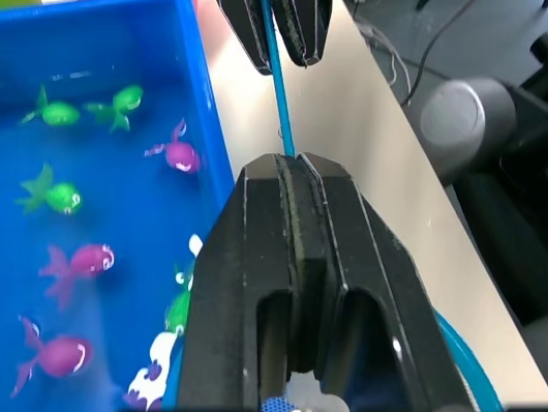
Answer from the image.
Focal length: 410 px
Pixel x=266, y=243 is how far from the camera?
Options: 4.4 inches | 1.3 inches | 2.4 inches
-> 2.4 inches
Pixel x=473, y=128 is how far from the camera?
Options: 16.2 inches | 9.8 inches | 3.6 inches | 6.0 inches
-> 16.2 inches
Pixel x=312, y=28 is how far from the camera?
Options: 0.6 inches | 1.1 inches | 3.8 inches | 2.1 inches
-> 3.8 inches
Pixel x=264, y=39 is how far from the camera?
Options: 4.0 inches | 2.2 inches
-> 4.0 inches
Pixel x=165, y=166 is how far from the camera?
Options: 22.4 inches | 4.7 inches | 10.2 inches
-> 10.2 inches
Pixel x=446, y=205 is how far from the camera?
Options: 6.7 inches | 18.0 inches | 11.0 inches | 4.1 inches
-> 11.0 inches
